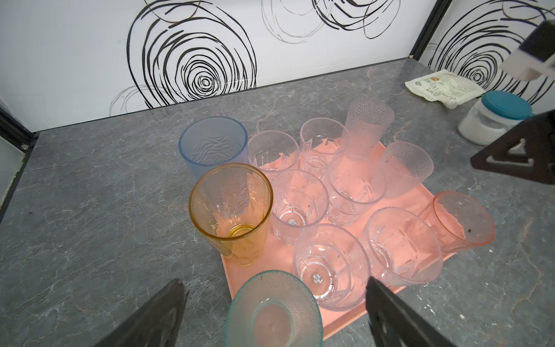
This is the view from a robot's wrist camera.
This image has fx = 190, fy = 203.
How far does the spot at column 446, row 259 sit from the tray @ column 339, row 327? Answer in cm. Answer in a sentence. The tray @ column 339, row 327 and the spot at column 446, row 259 sit about 20.6 centimeters from each other.
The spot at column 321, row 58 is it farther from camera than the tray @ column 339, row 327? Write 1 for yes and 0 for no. 1
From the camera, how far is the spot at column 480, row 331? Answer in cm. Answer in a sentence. The camera is separated from the spot at column 480, row 331 by 25.6 centimeters.
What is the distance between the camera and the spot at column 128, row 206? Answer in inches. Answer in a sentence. The spot at column 128, row 206 appears at a camera distance of 13.6 inches.
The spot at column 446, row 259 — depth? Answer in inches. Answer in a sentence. The spot at column 446, row 259 sits 12.1 inches from the camera.
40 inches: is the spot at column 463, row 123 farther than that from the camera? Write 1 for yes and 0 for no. 0
